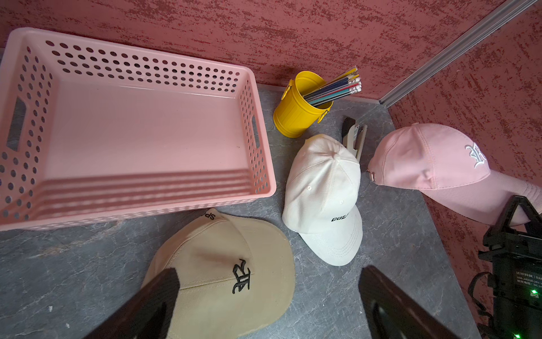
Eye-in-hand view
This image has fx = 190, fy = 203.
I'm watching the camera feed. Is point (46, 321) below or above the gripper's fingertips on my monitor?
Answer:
In the 2D image, point (46, 321) is below the gripper's fingertips.
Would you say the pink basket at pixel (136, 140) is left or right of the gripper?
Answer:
Left, as far as I can tell.
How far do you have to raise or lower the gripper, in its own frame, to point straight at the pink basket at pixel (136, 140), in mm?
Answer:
You'd move 23 mm down.
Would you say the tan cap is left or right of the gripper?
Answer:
Left, as far as I can tell.
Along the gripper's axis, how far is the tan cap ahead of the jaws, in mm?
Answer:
Close to 136 mm.
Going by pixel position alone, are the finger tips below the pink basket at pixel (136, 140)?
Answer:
Yes.
